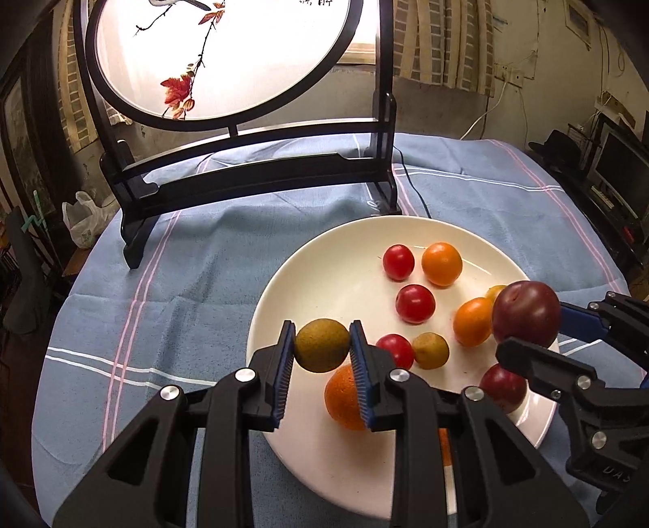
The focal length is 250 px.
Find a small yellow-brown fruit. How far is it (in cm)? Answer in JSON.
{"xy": [320, 345], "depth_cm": 10.4}
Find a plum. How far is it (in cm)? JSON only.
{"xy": [525, 311], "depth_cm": 8.2}
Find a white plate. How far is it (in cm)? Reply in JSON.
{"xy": [324, 260], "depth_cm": 21.8}
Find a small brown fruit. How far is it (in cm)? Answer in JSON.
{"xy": [429, 350], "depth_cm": 15.6}
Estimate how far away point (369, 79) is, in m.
0.714
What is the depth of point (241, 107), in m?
0.215
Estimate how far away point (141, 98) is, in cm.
16.8
